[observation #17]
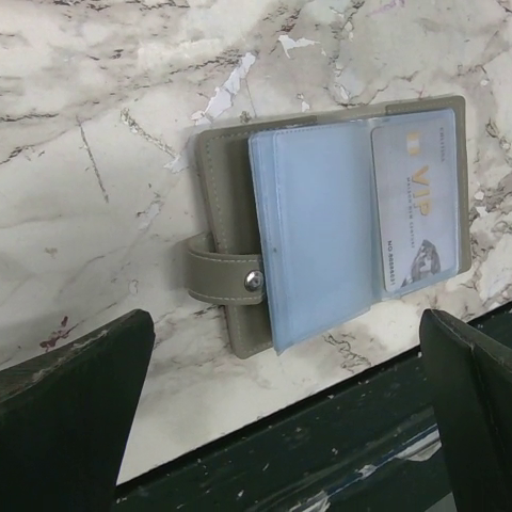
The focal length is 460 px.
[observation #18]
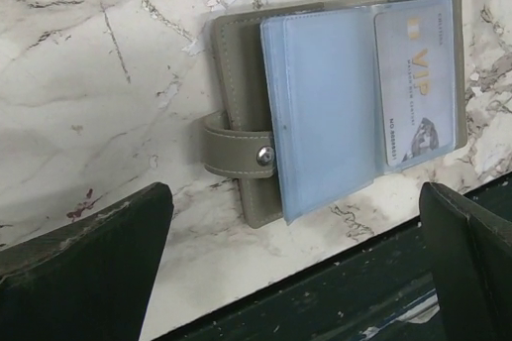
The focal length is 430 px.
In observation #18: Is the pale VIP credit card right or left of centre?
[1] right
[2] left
1
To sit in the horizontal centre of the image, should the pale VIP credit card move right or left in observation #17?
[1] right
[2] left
2
